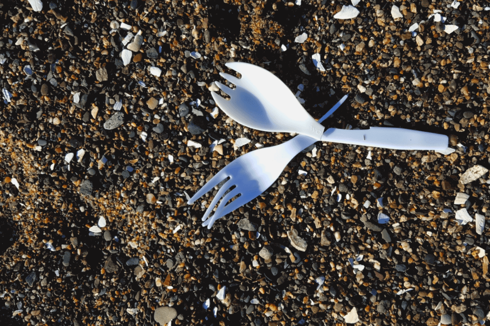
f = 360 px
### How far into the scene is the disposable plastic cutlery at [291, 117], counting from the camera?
It's roughly 7.7 in from the lens.

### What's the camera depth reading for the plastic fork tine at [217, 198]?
About 7.5 in from the camera.

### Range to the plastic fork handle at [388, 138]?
Close to 7.4 in.

